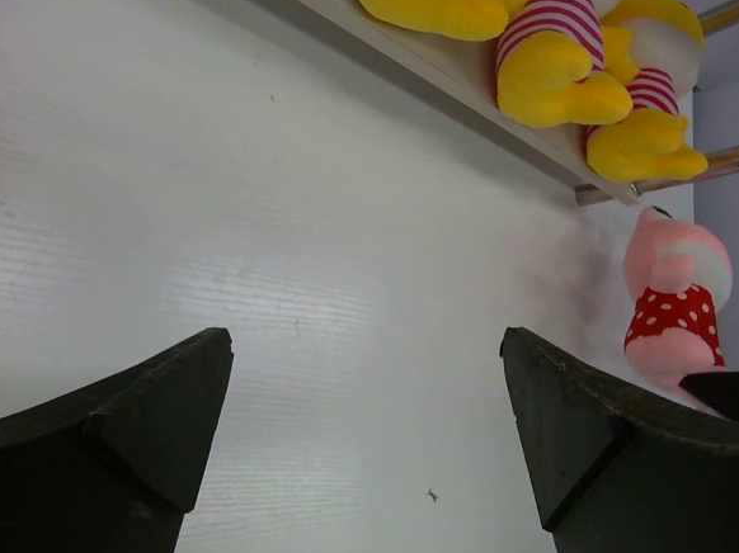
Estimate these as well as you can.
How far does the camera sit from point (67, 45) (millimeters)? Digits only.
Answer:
268
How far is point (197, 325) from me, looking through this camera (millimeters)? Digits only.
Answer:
295
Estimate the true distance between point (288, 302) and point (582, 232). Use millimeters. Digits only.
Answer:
383
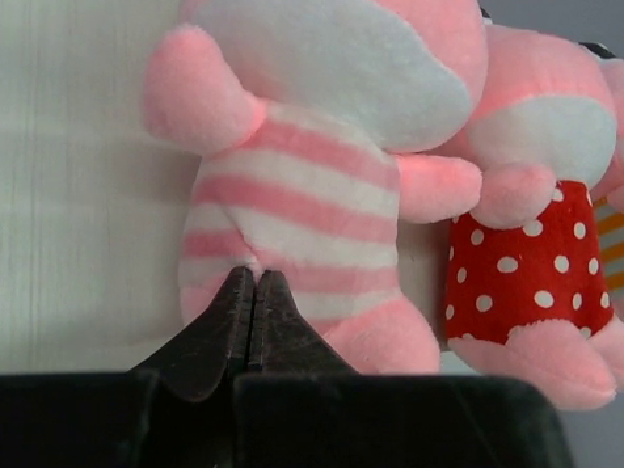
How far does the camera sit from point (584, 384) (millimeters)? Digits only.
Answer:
204
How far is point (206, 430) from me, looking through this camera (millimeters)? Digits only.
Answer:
49
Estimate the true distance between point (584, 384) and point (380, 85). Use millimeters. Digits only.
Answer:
142
